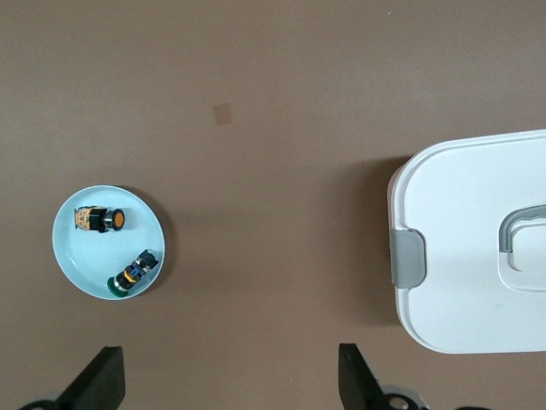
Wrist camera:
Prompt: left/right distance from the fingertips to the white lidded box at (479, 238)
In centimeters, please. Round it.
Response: Right 25 centimeters

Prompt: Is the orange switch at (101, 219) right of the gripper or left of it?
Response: Left

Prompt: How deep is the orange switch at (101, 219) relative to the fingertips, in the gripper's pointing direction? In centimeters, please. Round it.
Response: About 39 centimeters

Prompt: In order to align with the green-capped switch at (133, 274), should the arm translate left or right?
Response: Left

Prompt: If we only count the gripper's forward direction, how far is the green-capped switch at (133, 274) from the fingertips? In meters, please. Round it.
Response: About 0.38 meters

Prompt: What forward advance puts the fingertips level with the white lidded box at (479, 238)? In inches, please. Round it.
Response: About 9 inches

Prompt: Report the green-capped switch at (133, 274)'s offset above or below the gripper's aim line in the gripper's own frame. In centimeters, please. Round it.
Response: Down 6 centimeters

